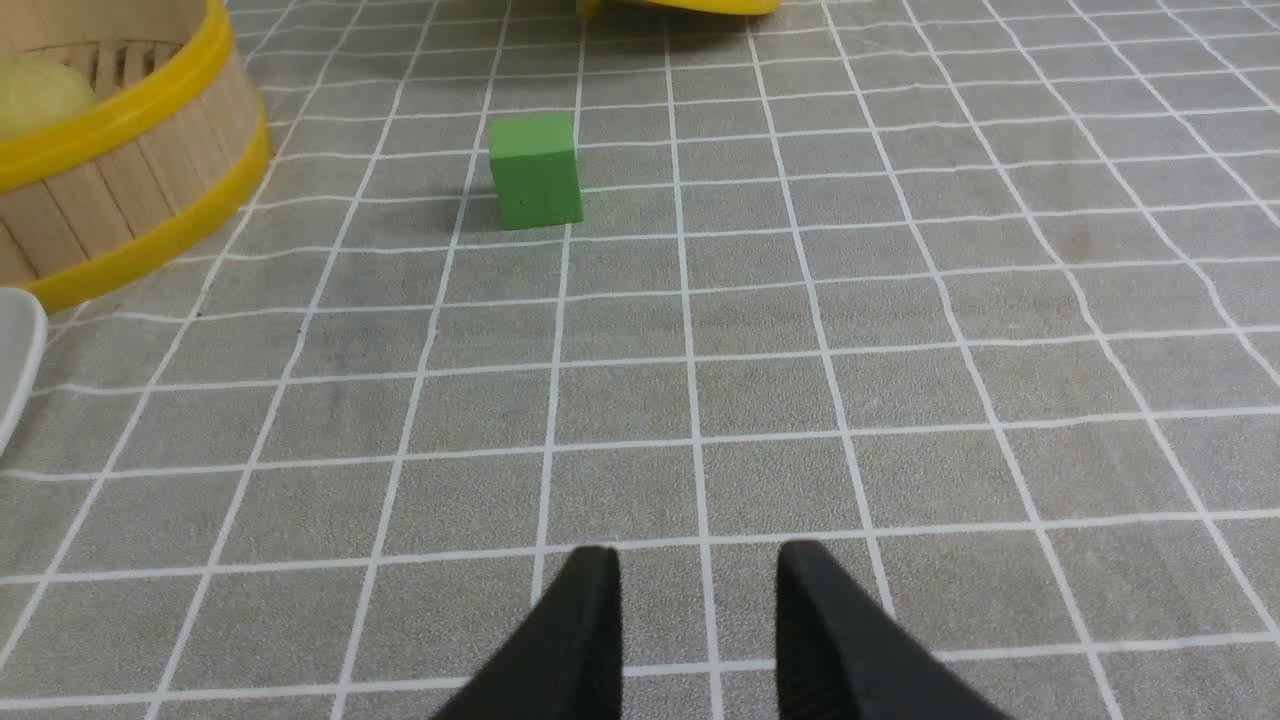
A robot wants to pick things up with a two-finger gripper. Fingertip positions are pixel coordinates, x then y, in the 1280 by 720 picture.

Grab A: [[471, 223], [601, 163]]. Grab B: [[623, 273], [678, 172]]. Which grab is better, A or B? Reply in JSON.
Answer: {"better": "A", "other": "misses"}

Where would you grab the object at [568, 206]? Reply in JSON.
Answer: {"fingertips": [[476, 199], [604, 186]]}

